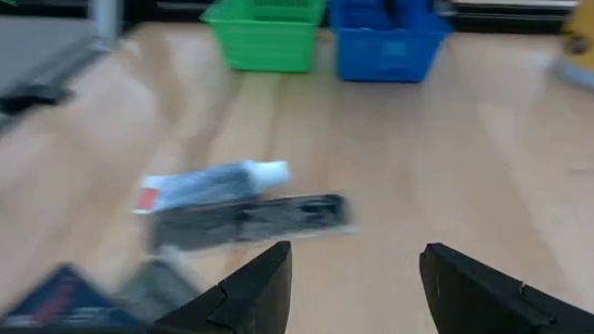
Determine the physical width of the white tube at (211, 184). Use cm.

2.4 cm wide.

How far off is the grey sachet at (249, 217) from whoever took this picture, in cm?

Somewhere near 22.8 cm.

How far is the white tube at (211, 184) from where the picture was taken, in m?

0.228 m or so.

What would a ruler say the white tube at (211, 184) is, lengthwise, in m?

close to 0.104 m

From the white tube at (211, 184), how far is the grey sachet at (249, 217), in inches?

Around 1.3 in.

